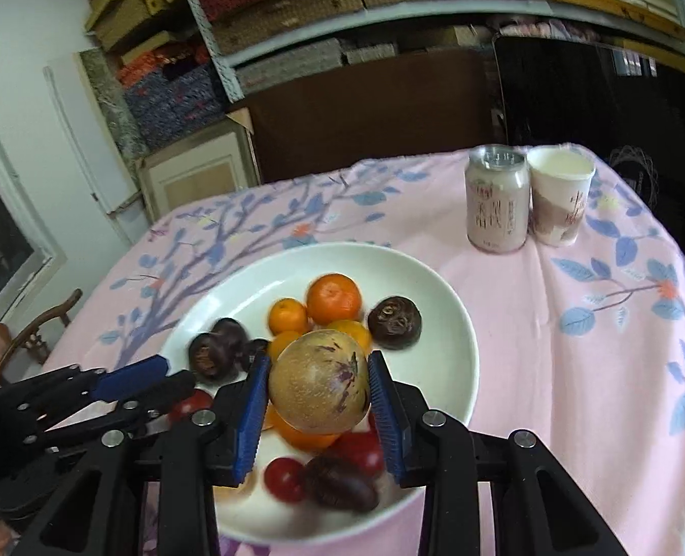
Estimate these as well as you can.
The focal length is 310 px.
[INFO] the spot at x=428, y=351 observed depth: 21.3 centimetres
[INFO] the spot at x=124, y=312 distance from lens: 37.0 centimetres
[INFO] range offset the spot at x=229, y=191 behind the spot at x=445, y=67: 36.0 centimetres
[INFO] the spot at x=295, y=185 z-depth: 49.8 centimetres
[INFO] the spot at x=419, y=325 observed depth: 22.0 centimetres
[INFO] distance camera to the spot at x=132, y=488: 5.1 centimetres
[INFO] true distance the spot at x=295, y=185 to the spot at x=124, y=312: 33.6 centimetres
